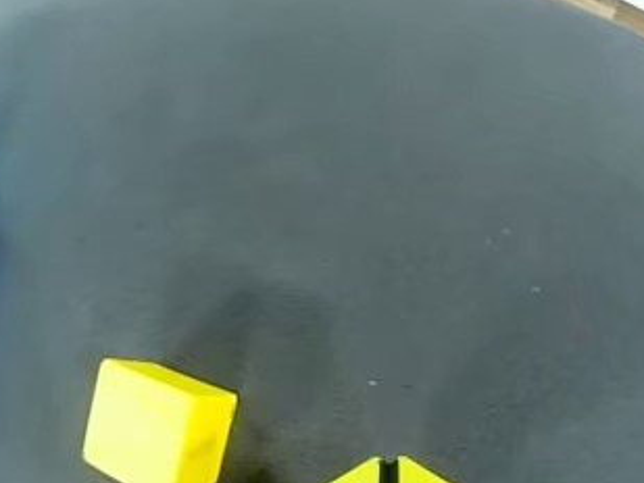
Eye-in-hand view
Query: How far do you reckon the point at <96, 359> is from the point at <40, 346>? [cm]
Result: 3.1 centimetres
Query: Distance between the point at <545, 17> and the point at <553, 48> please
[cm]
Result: 1.9 centimetres
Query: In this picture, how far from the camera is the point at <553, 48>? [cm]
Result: 14.2 centimetres
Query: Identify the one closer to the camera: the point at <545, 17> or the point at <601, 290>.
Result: the point at <601, 290>
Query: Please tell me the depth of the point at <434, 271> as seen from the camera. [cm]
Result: 12.2 centimetres
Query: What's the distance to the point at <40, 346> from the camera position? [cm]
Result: 14.0 centimetres
